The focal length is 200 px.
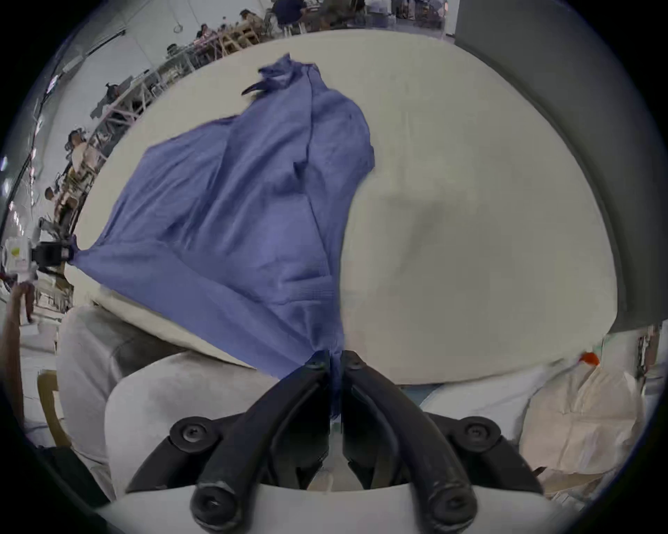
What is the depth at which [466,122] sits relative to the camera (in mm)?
207

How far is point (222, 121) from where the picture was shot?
0.852 ft

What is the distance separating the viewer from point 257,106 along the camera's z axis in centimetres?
26.1
